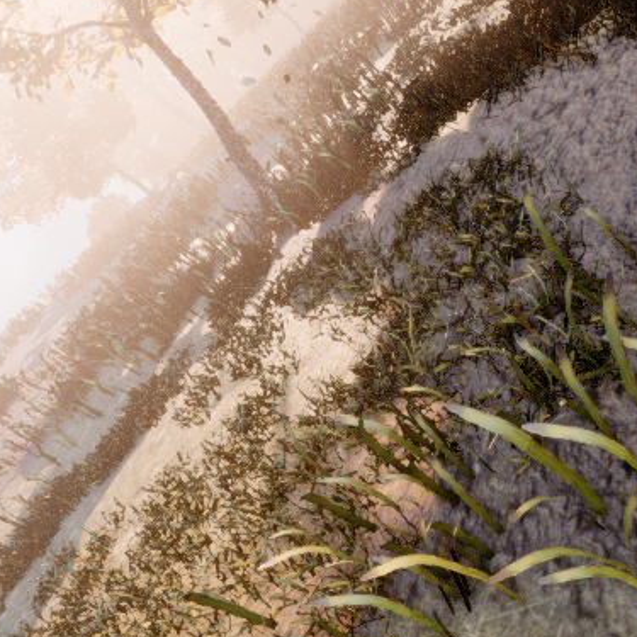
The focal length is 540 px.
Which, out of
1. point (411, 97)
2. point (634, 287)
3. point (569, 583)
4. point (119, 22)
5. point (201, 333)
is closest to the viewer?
point (569, 583)

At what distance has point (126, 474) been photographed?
11.7 m

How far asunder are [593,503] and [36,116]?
47.0 meters

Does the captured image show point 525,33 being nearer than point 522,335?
No

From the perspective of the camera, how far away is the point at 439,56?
40.0ft

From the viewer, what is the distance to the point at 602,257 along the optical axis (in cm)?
423

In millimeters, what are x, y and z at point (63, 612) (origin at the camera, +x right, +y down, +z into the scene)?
(-4074, 4792, 9011)

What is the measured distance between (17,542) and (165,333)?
6.20 metres

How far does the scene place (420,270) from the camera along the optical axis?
6.89m

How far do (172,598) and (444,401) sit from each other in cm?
414

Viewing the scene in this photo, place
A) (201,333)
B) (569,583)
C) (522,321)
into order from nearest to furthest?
(569,583)
(522,321)
(201,333)

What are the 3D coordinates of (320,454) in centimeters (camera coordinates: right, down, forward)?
(4, 142, 556)

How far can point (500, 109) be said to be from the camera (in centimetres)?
825

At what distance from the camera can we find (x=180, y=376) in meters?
12.8

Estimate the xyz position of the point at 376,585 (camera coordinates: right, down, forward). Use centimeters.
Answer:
(42, 190, 370)

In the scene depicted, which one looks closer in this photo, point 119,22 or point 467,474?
point 467,474

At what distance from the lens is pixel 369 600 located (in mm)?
2964

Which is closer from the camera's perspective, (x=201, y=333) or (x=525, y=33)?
(x=525, y=33)

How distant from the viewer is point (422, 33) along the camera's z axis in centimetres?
1717

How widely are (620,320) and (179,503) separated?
675 cm

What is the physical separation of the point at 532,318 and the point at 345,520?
7.70 ft

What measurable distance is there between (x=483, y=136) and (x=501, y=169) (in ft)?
6.05

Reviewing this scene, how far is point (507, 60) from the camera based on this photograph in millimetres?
8893
